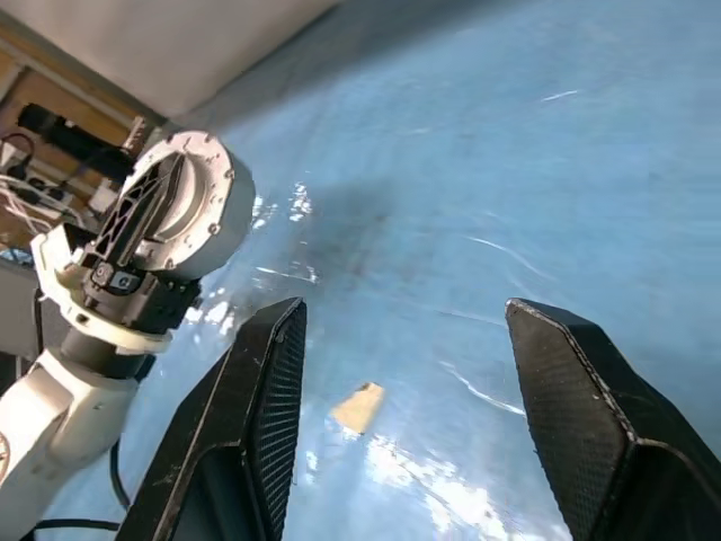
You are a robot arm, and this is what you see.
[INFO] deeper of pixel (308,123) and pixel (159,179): pixel (308,123)
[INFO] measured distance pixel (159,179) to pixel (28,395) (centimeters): 14.0
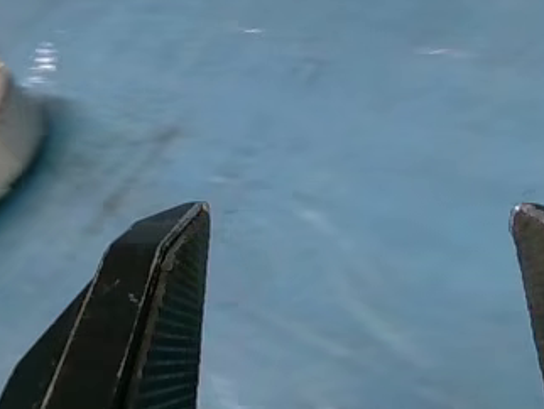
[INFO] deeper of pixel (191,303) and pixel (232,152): pixel (232,152)
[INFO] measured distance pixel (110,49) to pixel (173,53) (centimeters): 4.5
